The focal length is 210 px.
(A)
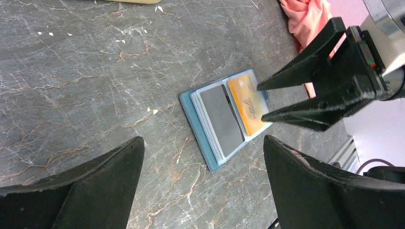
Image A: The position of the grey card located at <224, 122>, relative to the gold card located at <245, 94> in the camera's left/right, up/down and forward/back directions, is 35 millimetres left, 41 millimetres down and 41 millimetres back.
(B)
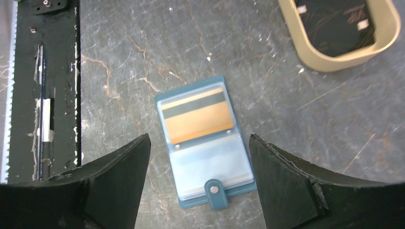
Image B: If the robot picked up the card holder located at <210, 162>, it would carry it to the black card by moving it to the right in the frame.
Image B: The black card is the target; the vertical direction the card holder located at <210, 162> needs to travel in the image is up.
